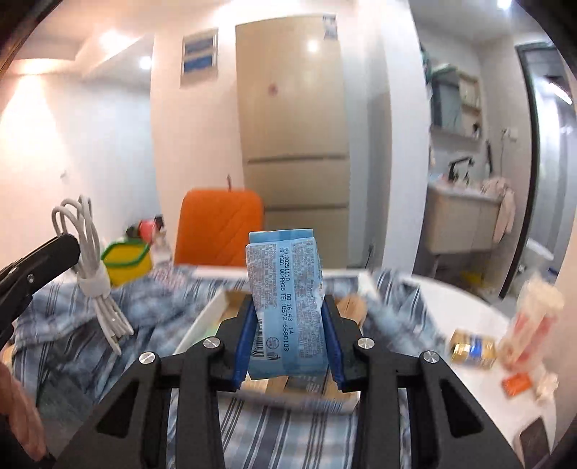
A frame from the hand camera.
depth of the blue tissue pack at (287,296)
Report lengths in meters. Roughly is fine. 0.11 meters.
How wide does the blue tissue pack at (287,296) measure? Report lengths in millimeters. 35 millimeters.
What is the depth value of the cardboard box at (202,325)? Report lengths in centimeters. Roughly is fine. 32 centimeters.
